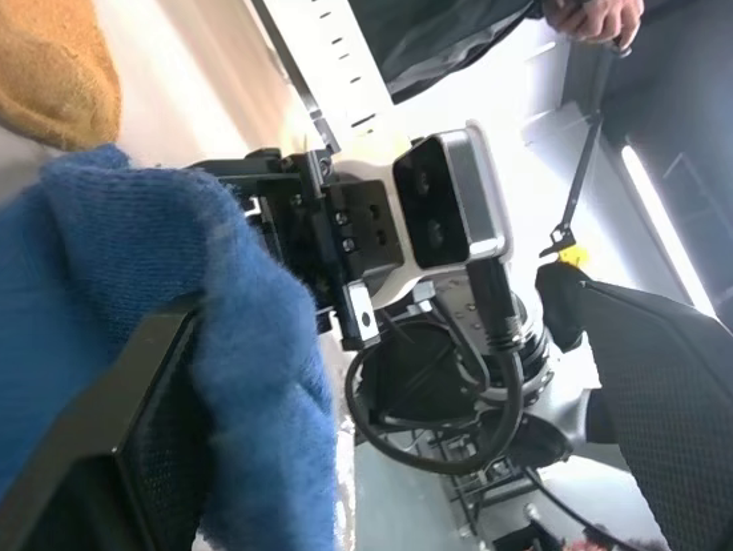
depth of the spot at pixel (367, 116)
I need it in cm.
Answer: about 37.8cm
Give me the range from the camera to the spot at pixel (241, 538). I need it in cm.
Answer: about 8.1cm
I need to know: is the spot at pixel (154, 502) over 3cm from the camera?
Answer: yes
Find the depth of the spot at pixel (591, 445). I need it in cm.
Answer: about 36.6cm
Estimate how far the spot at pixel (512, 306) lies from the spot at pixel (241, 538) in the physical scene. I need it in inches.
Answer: about 4.6in
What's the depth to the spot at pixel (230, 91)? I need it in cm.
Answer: about 38.4cm
